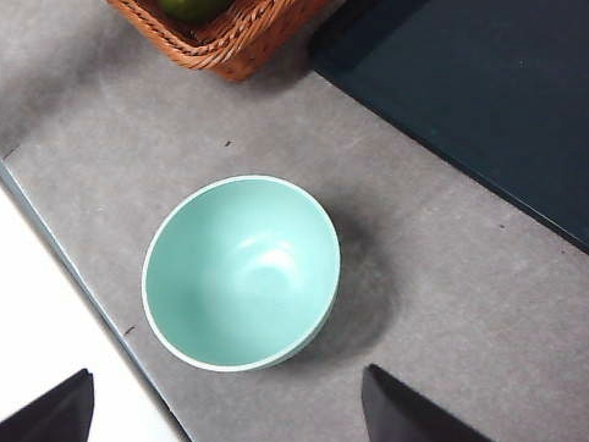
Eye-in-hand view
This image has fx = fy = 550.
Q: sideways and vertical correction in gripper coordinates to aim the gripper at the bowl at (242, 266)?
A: Aligning the claw with the bowl at (242, 266) in gripper coordinates takes 1.1 cm to the right and 7.3 cm down.
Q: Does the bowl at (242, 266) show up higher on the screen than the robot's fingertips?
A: Yes.
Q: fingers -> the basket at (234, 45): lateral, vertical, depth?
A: In the tool frame, the basket at (234, 45) is offset from the fingertips by 0.5 cm to the right, 6.7 cm up and 29.4 cm forward.
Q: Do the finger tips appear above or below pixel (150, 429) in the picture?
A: The finger tips appear above pixel (150, 429) in the picture.
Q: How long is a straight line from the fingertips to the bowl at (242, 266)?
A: The bowl at (242, 266) sits 25.2 cm from the gripper's fingertips.
